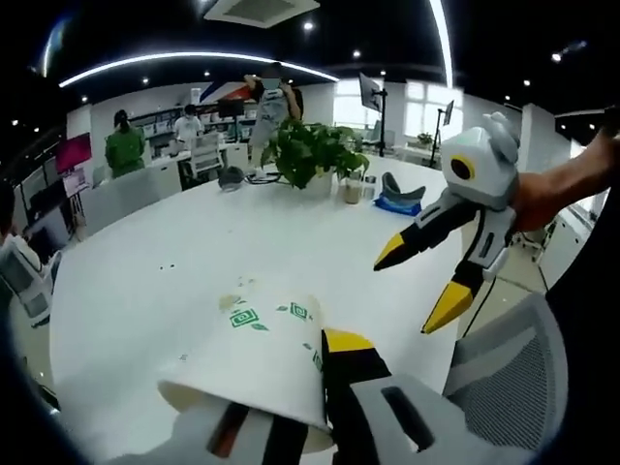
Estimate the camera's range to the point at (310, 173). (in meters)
Roughly 0.736 m.
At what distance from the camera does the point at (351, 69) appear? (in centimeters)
Roughly 415.3 cm.
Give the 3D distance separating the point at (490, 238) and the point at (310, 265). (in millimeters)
Roughly 368 mm.
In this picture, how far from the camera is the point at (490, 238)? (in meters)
Roughly 0.132 m.
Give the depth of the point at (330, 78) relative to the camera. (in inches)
Roughly 189.7 in.
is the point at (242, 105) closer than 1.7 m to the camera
No.
